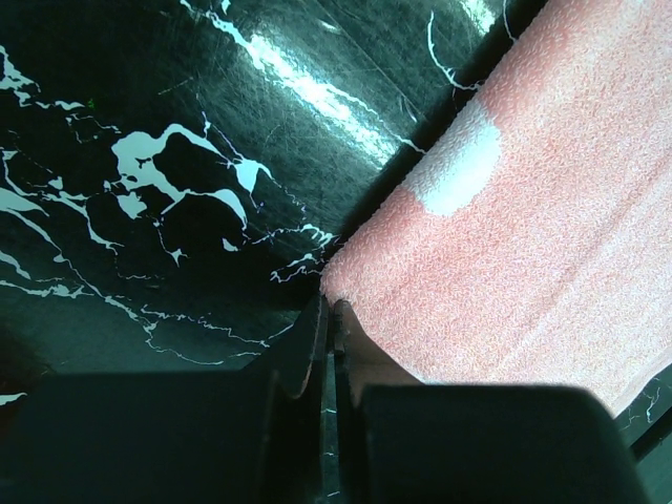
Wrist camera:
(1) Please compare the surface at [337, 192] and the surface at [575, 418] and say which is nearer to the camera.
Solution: surface at [575, 418]
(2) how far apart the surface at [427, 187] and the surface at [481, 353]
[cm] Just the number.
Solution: 8.6
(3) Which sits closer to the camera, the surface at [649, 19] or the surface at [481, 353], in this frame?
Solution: surface at [649, 19]
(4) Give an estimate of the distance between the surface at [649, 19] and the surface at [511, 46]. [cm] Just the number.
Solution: 4.8
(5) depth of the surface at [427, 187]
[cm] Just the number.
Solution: 13.9
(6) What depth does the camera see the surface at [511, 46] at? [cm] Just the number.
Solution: 13.4
